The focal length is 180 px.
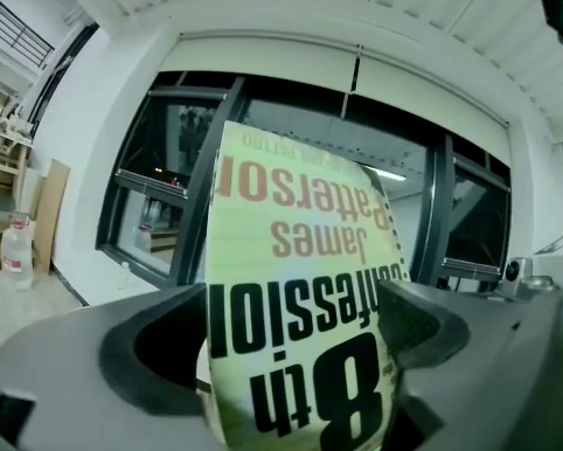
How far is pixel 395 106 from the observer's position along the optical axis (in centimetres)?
88.9

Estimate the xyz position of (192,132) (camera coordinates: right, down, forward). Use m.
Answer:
(-0.670, -0.664, 1.109)

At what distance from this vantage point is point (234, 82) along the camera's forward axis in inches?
40.55

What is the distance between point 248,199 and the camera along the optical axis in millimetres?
101

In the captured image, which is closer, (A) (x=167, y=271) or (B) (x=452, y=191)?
(B) (x=452, y=191)

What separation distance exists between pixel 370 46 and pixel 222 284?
172.0 centimetres

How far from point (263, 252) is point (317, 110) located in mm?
1498

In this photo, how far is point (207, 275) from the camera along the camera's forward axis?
8.3 cm

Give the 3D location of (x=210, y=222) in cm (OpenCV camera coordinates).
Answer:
(-3.8, -0.1, 9.2)

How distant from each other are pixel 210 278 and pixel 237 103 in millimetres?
1368

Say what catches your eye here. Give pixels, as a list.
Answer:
- book (300, 283)

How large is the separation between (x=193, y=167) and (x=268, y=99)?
0.831 meters

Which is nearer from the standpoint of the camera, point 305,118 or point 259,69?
point 259,69

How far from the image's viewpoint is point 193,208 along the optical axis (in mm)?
1044

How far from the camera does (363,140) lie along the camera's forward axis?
2.723 m

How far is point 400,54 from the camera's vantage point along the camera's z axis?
0.794 metres

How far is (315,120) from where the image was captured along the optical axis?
2.583 m

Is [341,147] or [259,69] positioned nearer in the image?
[259,69]
